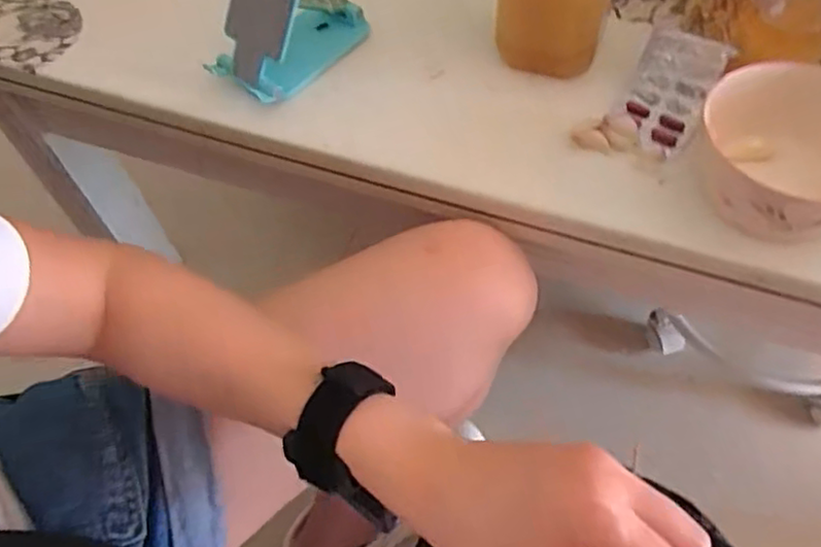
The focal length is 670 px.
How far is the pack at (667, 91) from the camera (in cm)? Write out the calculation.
Opposite edges: (699, 36), (643, 149)
Real size ~ 9.0 cm
Apparent size = sqrt((699 - 643)**2 + (149 - 36)**2) = 126 px
Depth = focal length * real size / apparent size = 670 * 9.0 / 126 = 47.9 cm
